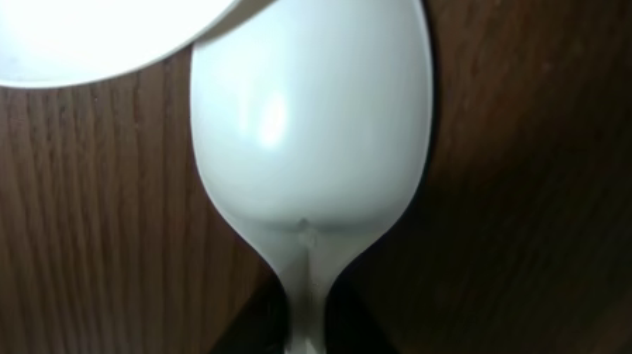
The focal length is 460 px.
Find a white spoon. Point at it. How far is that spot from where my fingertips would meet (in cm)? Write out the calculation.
Where the fingertips would meet: pixel (294, 308), depth ~ 9.5 cm
White spoon: pixel (313, 75), depth ~ 6.9 cm
Ahead = object depth - fingertip depth = 6.9 - 9.5 = -2.6 cm
Right of the fingertips ~ 0.3 cm
Down from the fingertips ~ -4.5 cm
Straight-line distance = sqrt(ahead**2 + right**2 + down**2) = sqrt((-2.6)**2 + 0.3**2 + (-4.5)**2) = 5.2 cm
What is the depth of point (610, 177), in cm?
8.2
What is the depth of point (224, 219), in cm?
8.9
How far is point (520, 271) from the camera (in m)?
0.094
